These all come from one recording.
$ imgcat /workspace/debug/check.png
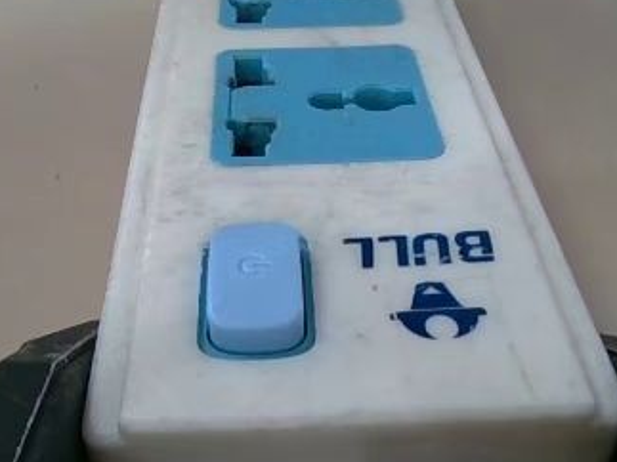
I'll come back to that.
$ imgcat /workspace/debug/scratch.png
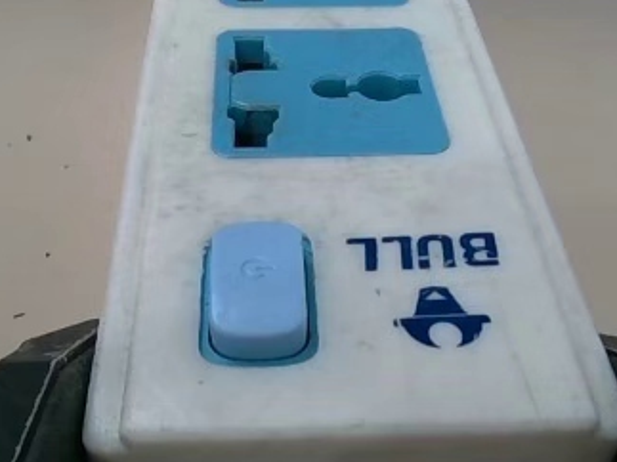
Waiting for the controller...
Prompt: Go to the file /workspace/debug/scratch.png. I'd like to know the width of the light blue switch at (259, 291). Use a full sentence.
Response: The light blue switch at (259, 291) has a width of 0.011m.

